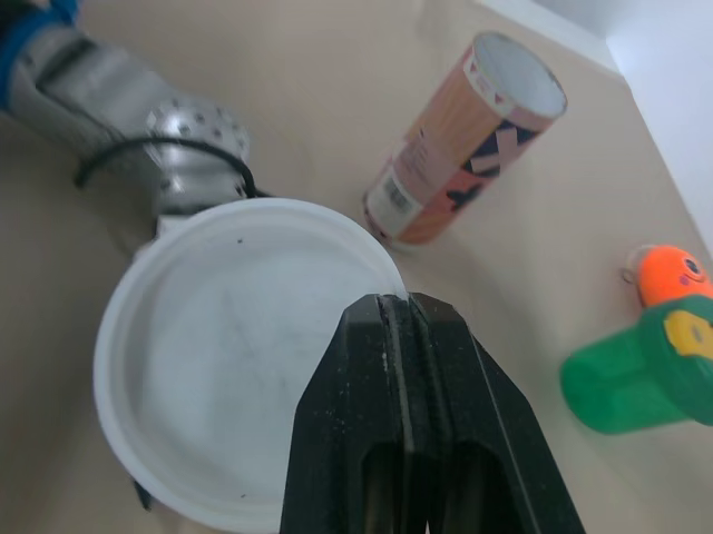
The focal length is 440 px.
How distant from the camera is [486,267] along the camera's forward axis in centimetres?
35.6

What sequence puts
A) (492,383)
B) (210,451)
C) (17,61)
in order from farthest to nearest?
(17,61), (210,451), (492,383)

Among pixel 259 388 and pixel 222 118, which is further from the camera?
pixel 222 118

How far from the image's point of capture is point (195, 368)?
107mm

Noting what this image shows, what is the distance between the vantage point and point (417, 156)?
0.277 m

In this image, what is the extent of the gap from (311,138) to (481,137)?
0.152 m

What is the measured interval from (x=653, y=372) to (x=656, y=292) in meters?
0.173

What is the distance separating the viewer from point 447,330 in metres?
0.072

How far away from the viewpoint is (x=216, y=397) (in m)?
0.106

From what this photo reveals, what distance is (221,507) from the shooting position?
0.093 metres

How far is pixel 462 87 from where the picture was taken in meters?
0.238

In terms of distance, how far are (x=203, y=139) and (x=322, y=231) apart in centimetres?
14.0

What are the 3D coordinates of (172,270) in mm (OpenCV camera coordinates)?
(-46, 1, 105)

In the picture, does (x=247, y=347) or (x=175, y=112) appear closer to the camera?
(x=247, y=347)

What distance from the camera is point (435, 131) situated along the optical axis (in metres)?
0.260

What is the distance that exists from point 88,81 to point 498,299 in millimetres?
303

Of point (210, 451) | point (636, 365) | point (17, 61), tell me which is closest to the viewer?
point (210, 451)

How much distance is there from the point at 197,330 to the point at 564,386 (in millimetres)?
306

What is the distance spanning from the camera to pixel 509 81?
229mm

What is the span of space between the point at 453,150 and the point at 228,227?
0.179 metres

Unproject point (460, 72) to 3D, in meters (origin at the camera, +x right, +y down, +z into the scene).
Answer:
(0.056, -0.109, 0.240)

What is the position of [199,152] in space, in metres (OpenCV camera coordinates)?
(-0.081, -0.059, 0.219)

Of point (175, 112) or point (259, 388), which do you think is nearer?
point (259, 388)
